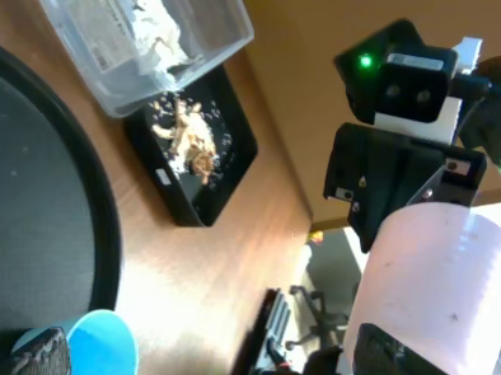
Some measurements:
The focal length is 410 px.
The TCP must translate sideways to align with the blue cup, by 92 millimeters left.
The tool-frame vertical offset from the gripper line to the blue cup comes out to 201 millimeters down.
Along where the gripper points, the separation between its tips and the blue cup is 183 millimeters.
